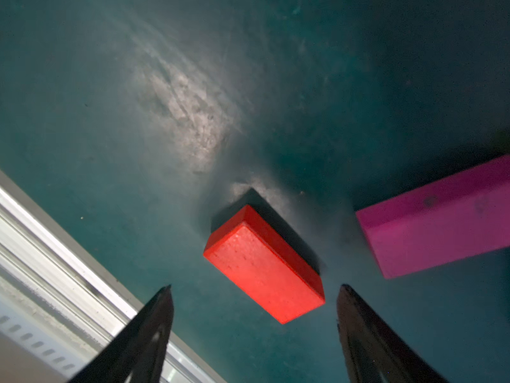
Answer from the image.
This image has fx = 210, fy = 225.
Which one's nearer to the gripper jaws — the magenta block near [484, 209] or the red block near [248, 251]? the red block
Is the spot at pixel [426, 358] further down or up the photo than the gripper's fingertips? down
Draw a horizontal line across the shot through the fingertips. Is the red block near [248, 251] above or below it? above
